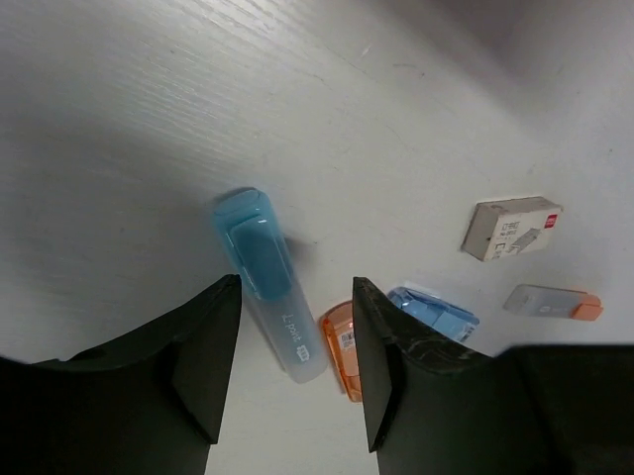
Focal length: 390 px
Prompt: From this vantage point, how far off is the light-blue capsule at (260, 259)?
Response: about 15.3 cm

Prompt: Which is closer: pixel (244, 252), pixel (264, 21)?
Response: pixel (264, 21)

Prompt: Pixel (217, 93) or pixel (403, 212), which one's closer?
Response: pixel (217, 93)

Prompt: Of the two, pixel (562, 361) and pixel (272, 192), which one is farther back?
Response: pixel (272, 192)

